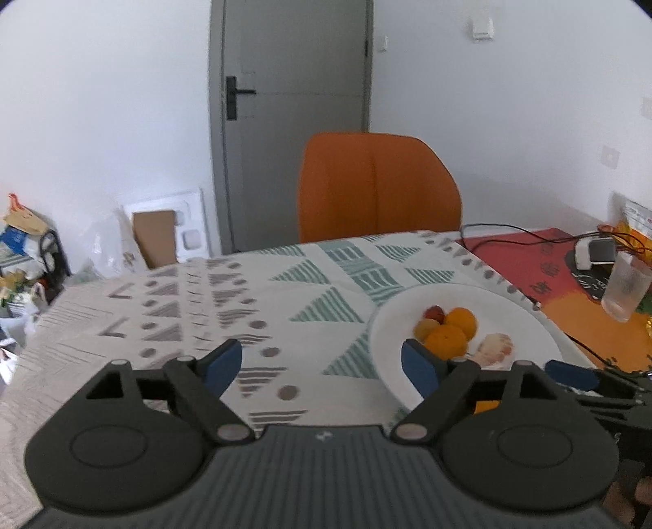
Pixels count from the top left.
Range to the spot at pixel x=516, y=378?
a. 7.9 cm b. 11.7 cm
a.

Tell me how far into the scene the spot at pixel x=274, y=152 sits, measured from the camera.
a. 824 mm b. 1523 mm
b.

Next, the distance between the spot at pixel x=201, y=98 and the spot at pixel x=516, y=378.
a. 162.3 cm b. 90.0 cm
a.

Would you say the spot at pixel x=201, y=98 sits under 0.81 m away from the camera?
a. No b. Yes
a.

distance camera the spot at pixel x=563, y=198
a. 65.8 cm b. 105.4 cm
a.

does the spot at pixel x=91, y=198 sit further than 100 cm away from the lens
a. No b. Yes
b.

